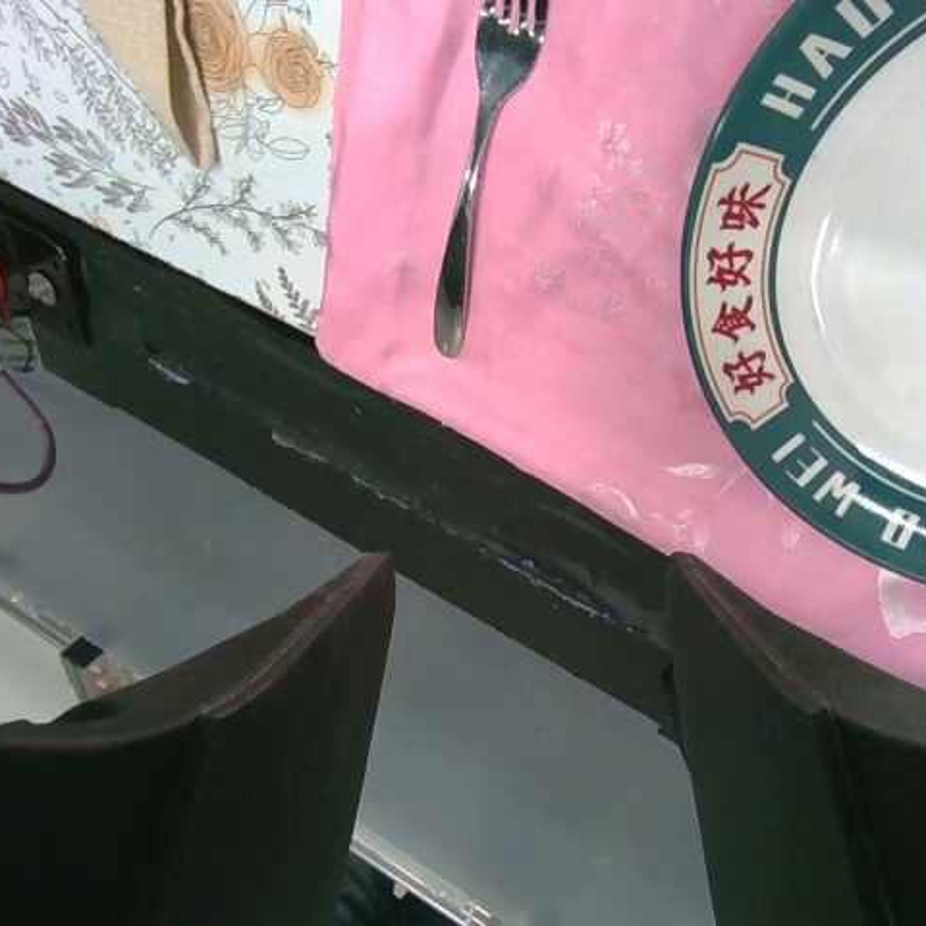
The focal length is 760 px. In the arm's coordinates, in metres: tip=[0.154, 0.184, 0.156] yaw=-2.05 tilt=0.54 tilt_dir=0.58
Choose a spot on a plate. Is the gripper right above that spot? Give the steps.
Plate: at (917, 255)
Where the gripper would land: (713, 332)
Gap right in the picture: about 0.051 m
Gap up in the picture: about 0.028 m
Picture right, in the arm's axes = (cos(yaw), sin(yaw)) = (cos(-2.05), sin(-2.05)) = (-0.461, -0.887)
Picture up, in the arm's axes = (-sin(yaw), cos(yaw)) = (0.887, -0.461)
Move = gap right * picture right + gap up * picture up = 0.051 * (-0.461, -0.887) + 0.028 * (0.887, -0.461) = (0.001, -0.058) m
Target = tip + move = (0.154, 0.184) + (0.001, -0.058) = (0.155, 0.126) m
Distance to move = sqrt(0.001^2 + (-0.058)^2) = 0.058 m
Lined up (within 0.02 m)? 0.058 >= 0.02, so no
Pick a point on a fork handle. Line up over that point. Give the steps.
Fork handle: at (460, 251)
Where the gripper would land: (713, 332)
Gap right in the picture: about -0.102 m
Gap up in the picture: about 0.004 m
Picture right, in the arm's axes = (cos(yaw), sin(yaw)) = (cos(-2.05), sin(-2.05)) = (-0.461, -0.887)
Picture up, in the arm's axes = (-sin(yaw), cos(yaw)) = (0.887, -0.461)
Move = gap right * picture right + gap up * picture up = -0.102 * (-0.461, -0.887) + 0.004 * (0.887, -0.461) = (0.051, 0.089) m
Target = tip + move = (0.154, 0.184) + (0.051, 0.089) = (0.205, 0.273) m
Distance to move = sqrt(0.051^2 + 0.089^2) = 0.103 m
Lined up to begin with (within 0.02 m)? 0.103 >= 0.02, so no
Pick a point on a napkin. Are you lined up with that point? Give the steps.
Napkin: at (141, 33)
Where the gripper would land: (713, 332)
Gap right in the picture: about -0.239 m
Gap up in the picture: about 0.072 m
Picture right, in the arm's axes = (cos(yaw), sin(yaw)) = (cos(-2.05), sin(-2.05)) = (-0.461, -0.887)
Picture up, in the arm's axes = (-sin(yaw), cos(yaw)) = (0.887, -0.461)
Move = gap right * picture right + gap up * picture up = -0.239 * (-0.461, -0.887) + 0.072 * (0.887, -0.461) = (0.174, 0.179) m
Target = tip + move = (0.154, 0.184) + (0.174, 0.179) = (0.328, 0.363) m
Distance to move = sqrt(0.174^2 + 0.179^2) = 0.250 m
Lined up (within 0.02 m)? 0.250 >= 0.02, so no
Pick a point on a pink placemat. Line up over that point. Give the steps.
Pink placemat: at (570, 381)
Where the gripper would land: (713, 332)
Gap right in the picture: about -0.057 m
Gap up in the picture: about -0.041 m
Picture right, in the arm's axes = (cos(yaw), sin(yaw)) = (cos(-2.05), sin(-2.05)) = (-0.461, -0.887)
Picture up, in the arm's axes = (-sin(yaw), cos(yaw)) = (0.887, -0.461)
Move = gap right * picture right + gap up * picture up = -0.057 * (-0.461, -0.887) + (-0.041) * (0.887, -0.461) = (-0.010, 0.069) m
Target = tip + move = (0.154, 0.184) + (-0.010, 0.069) = (0.144, 0.253) m
Distance to move = sqrt((-0.010)^2 + 0.069^2) = 0.070 m
Lined up to begin with (within 0.02 m)? 0.070 >= 0.02, so no
